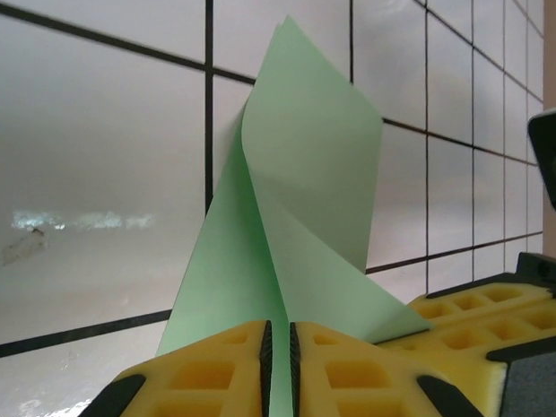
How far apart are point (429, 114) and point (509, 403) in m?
0.242

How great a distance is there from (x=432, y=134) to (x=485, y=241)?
0.157m

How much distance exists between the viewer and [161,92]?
135mm

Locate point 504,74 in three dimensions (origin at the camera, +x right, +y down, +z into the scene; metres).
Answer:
(0.270, -0.159, 0.420)

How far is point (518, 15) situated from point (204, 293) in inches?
21.51

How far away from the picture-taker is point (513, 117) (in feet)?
1.461

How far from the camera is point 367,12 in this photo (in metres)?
0.228

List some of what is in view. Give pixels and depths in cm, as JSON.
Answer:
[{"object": "paper", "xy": [296, 206], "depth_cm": 18.5}]

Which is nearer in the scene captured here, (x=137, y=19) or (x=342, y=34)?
(x=137, y=19)

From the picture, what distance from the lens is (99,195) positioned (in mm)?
120

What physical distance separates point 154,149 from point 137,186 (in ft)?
0.052

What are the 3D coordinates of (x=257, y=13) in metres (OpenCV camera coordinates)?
(-0.010, -0.093, 0.167)

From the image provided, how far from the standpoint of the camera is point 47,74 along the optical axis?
110 mm

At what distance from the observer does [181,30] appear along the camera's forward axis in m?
0.141

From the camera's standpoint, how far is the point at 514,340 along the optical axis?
0.318ft

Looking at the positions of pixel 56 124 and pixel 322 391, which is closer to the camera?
pixel 322 391

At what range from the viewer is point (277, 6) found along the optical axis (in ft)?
0.576

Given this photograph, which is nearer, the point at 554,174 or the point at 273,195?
the point at 554,174
